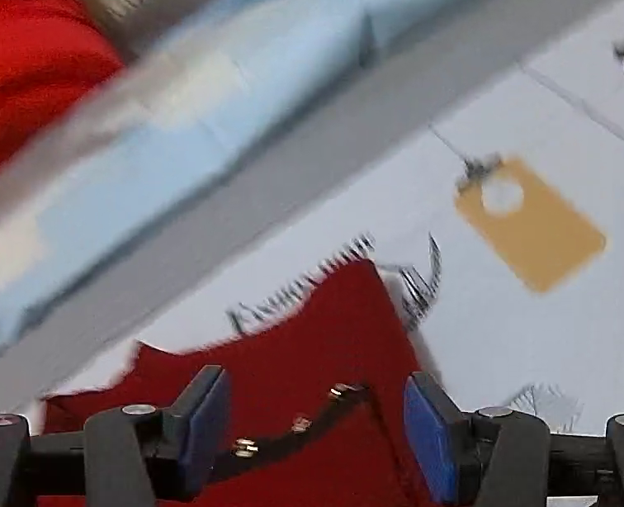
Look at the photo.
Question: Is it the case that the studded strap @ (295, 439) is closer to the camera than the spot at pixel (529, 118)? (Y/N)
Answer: Y.

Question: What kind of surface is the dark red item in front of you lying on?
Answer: A white surface with printed drawings

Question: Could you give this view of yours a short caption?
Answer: Gripper over dark red studded fabric

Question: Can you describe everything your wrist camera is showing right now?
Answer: Your two gripper fingers, with blue inner pads, are at the bottom of the view over a dark red fabric item that has a dark strip with shiny metal studs. It lies on a white surface with black line drawings and a yellow-orange tag shape with a white circle. Across the upper left are a grey band, a blurry light blue and cream strip, and something bright red in the corner.

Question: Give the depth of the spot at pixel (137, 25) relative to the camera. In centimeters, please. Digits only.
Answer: 99.7

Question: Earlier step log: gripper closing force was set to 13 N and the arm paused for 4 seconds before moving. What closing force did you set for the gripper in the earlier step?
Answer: 13 N

